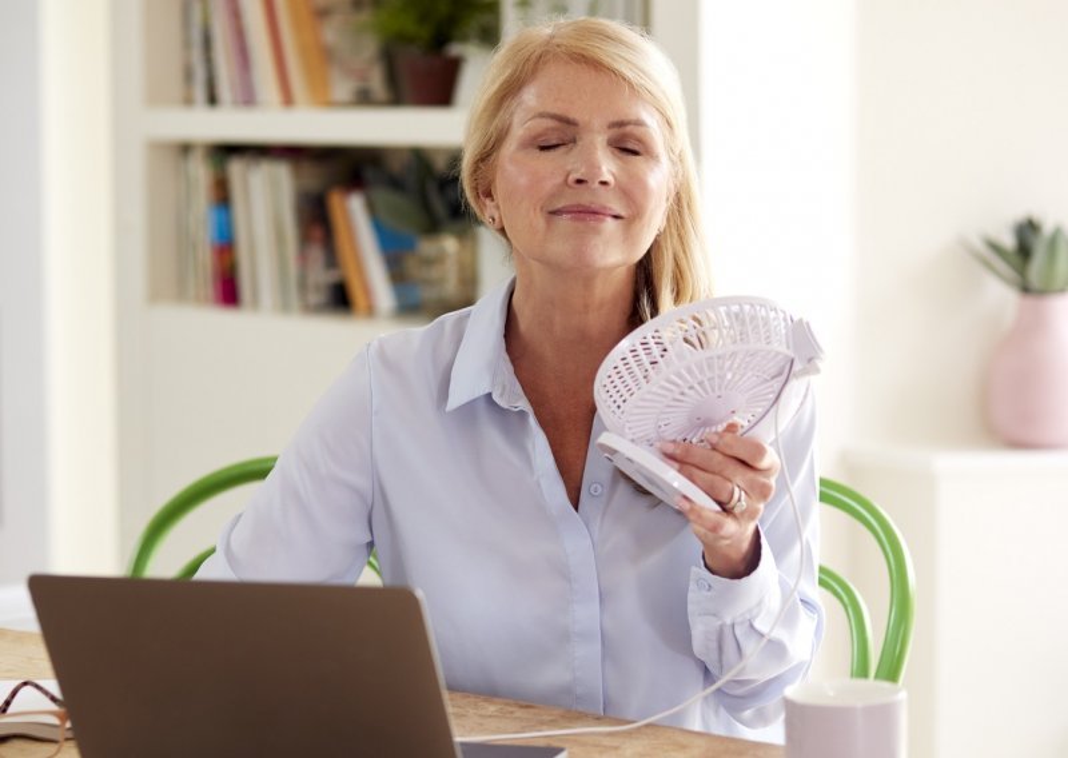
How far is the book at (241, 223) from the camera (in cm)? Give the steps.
Opposite edges: (236, 155), (248, 310)
True size ~ 31.7 cm
Apparent size = sqrt((248 - 236)**2 + (310 - 155)**2) = 155 px
Focal length ~ 1690 px
Depth = focal length * true size / apparent size = 1690 * 31.7 / 155 = 345.6 cm
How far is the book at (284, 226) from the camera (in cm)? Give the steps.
Opposite edges: (279, 159), (293, 313)
True size ~ 30.9 cm
Apparent size = sqrt((293 - 279)**2 + (313 - 159)**2) = 155 px
Depth = focal length * true size / apparent size = 1690 * 30.9 / 155 = 336.9 cm
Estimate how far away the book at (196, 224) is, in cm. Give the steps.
Opposite edges: (192, 146), (196, 302)
True size ~ 32.6 cm
Apparent size = sqrt((196 - 192)**2 + (302 - 146)**2) = 156 px
Depth = focal length * true size / apparent size = 1690 * 32.6 / 156 = 353.2 cm
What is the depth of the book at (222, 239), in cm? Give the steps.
Opposite edges: (215, 154), (227, 306)
True size ~ 31.6 cm
Apparent size = sqrt((227 - 215)**2 + (306 - 154)**2) = 152 px
Depth = focal length * true size / apparent size = 1690 * 31.6 / 152 = 351.3 cm
